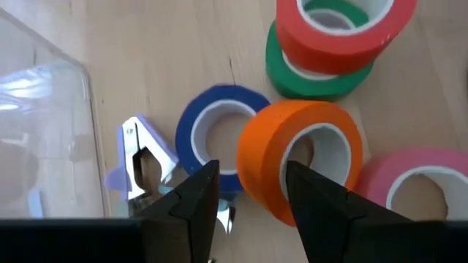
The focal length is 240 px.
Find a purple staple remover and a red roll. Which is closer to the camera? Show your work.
Purple staple remover: pixel (139, 137), depth: about 15.5 cm
Red roll: pixel (330, 50), depth: about 10.6 cm
Compare the depths: 10.6 < 15.5
Closer: red roll
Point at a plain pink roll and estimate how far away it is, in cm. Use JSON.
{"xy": [441, 164], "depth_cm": 11.3}
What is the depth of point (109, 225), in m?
0.033
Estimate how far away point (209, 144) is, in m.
0.158
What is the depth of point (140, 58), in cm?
17.8
